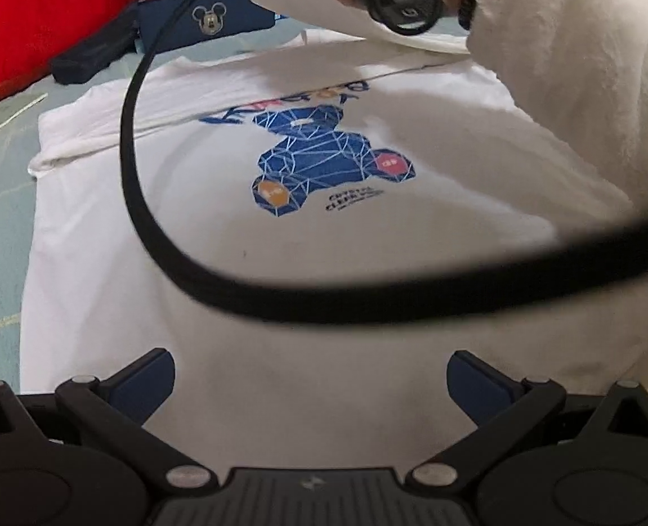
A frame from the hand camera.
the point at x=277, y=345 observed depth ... 174 millimetres
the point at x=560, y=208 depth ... 236 millimetres
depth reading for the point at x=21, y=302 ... 190 millimetres
